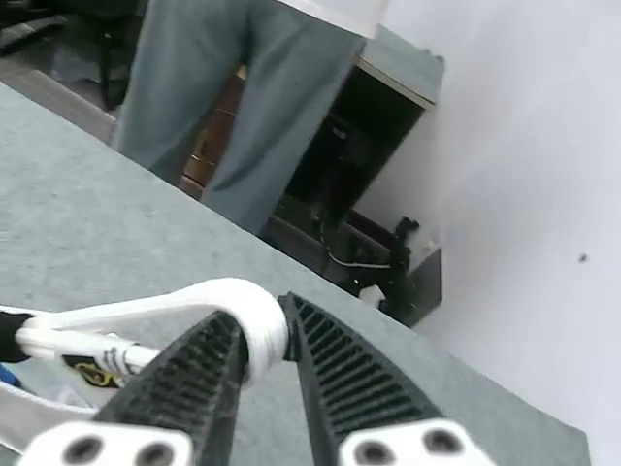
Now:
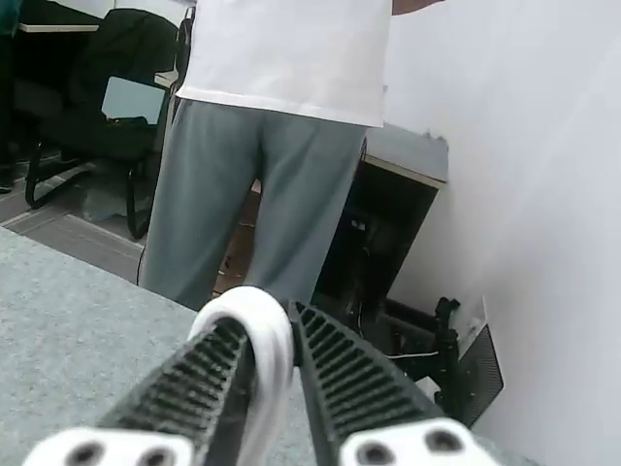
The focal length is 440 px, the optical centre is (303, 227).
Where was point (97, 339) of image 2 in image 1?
[71, 194]
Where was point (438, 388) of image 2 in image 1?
[383, 297]
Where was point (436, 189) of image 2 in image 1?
[422, 109]
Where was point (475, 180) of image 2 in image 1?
[462, 106]
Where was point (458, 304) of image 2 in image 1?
[417, 226]
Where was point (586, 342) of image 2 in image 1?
[526, 272]
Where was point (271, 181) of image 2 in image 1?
[256, 69]
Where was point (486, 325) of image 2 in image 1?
[439, 248]
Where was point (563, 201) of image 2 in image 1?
[539, 141]
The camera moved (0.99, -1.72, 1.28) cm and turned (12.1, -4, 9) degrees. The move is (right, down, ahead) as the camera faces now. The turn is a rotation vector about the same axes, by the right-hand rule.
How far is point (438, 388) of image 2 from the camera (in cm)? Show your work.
In image 1: (383, 297)
Lens distortion: small
With the camera's turn undone = (383, 297) rotated by (-12.1, 4, -9) degrees = (439, 382)
Parallax in y = 382 − 388 = -6 px, too small to triangulate
Depth by eye ≈ 138.8 cm
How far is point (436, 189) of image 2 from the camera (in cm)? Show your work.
In image 1: (422, 109)
Lens distortion: small
With the camera's turn undone = (422, 109) rotated by (-12.1, 4, -9) degrees = (438, 184)
Parallax in y = 184 − 189 = -5 px, too small to triangulate
Depth by eye ≈ 149.0 cm
